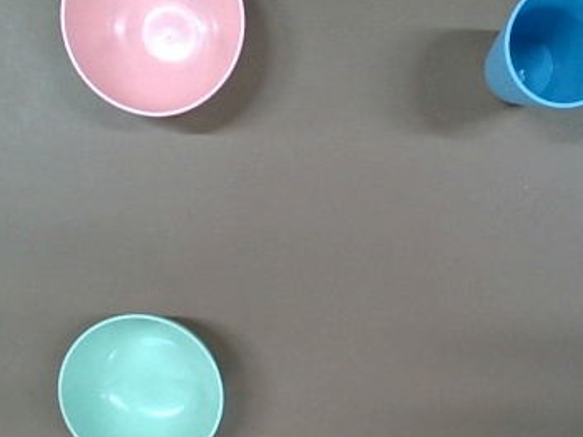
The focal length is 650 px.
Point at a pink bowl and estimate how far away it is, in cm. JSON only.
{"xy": [150, 4], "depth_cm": 50.6}
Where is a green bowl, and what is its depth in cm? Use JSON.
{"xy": [140, 389], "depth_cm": 56.6}
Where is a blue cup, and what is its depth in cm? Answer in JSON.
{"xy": [560, 52], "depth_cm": 50.0}
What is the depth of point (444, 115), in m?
0.528
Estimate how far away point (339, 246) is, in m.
0.549
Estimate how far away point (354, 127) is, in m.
0.531
